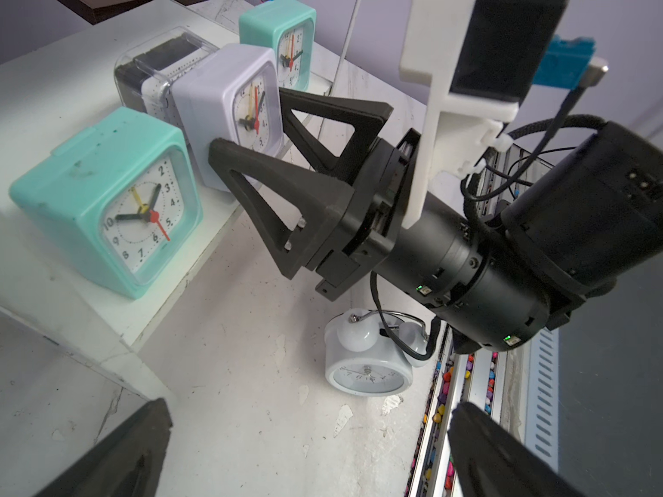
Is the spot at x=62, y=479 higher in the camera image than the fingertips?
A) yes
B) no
B
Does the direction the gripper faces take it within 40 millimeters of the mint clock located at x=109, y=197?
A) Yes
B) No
B
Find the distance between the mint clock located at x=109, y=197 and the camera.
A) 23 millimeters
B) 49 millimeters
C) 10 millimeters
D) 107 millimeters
D
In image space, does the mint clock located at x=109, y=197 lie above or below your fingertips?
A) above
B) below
A
